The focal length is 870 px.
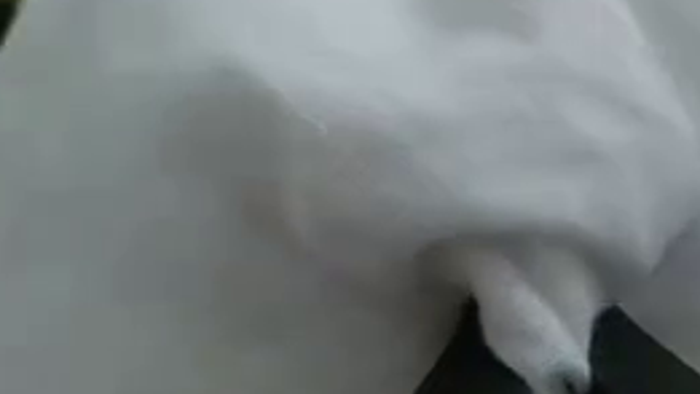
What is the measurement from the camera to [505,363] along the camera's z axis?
0.271ft

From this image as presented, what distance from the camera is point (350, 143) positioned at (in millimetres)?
115

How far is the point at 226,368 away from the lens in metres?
0.13

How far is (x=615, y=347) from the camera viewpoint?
0.279ft

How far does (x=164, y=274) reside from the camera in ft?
0.43

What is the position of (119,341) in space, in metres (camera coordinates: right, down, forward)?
(-0.034, 0.021, 0.134)

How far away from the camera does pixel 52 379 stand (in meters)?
0.14

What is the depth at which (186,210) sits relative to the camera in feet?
0.42

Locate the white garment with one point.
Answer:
[532,298]

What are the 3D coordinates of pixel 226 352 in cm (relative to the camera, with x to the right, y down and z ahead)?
(-1.8, 2.3, 13.1)

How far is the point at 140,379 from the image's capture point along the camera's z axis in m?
0.13
